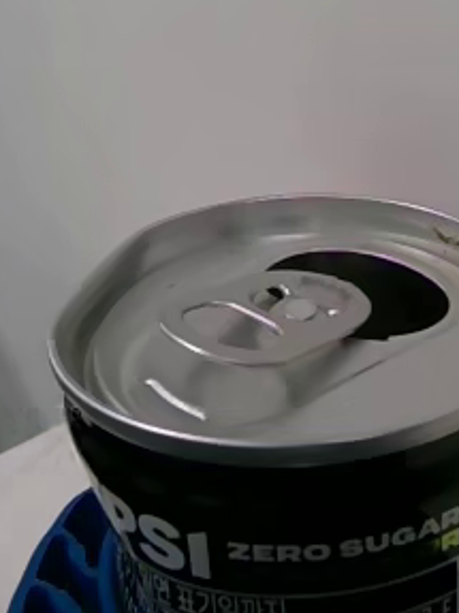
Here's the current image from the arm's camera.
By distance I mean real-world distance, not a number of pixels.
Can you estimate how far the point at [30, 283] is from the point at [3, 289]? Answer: Taking depth into account, the point at [3, 289] and the point at [30, 283] are 15.7 cm apart.
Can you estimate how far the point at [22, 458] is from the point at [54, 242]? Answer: Taking depth into account, the point at [54, 242] and the point at [22, 458] are 30.3 cm apart.
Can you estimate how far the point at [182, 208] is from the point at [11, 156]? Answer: Taking depth into account, the point at [11, 156] and the point at [182, 208] are 43.8 cm apart.
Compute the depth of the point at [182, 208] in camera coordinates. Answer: From the lens, the point at [182, 208] is about 80.1 cm away.
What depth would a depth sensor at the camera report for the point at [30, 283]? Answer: The camera sees the point at [30, 283] at a depth of 129.8 cm.
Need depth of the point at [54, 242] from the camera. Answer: The estimated depth of the point at [54, 242] from the camera is 113.9 cm.
